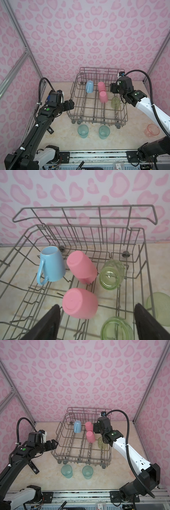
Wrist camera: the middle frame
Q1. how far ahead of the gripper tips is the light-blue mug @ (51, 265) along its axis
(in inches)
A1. Around 8.4 in.

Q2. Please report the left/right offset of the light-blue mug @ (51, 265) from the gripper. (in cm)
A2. 14.6 cm left.

